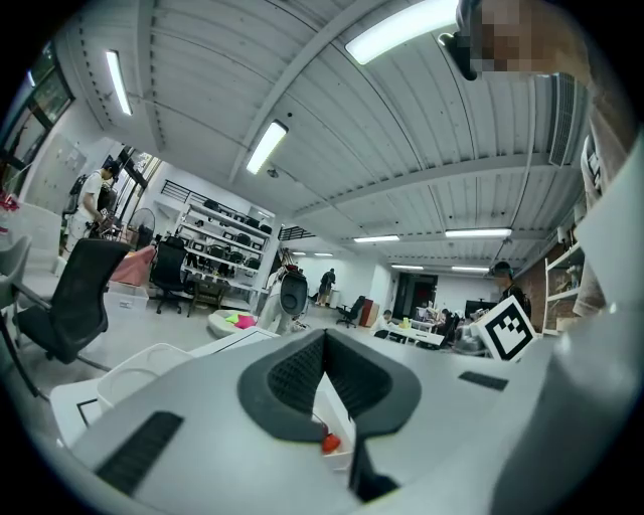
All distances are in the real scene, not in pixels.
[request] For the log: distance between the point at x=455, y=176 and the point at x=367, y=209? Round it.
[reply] 187 centimetres
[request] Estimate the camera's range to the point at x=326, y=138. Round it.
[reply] 171 centimetres
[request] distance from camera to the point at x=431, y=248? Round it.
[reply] 398 centimetres
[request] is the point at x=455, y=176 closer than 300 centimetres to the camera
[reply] Yes
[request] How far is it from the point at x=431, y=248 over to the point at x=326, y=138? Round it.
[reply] 414 centimetres
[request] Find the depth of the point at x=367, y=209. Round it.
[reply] 317 centimetres
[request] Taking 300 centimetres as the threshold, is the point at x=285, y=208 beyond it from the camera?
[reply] Yes
